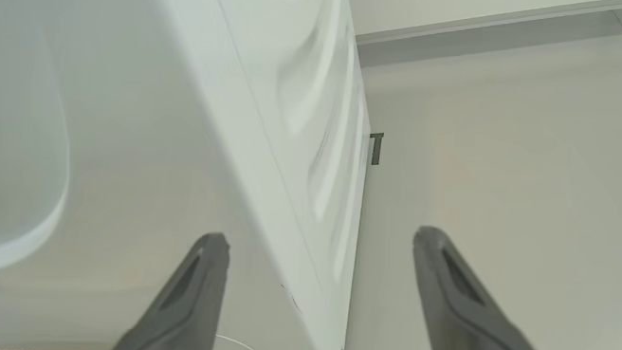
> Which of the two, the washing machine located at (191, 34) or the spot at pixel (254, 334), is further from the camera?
The spot at pixel (254, 334), I'd say.
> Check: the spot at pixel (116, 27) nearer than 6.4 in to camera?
no
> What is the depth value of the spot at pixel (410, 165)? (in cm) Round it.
Estimated at 71 cm.
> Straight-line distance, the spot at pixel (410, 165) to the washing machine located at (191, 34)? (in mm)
I get 532 mm.
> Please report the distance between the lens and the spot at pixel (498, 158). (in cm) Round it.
The camera is 67 cm from the spot at pixel (498, 158).
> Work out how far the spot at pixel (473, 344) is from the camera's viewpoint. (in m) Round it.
It's about 0.08 m away.
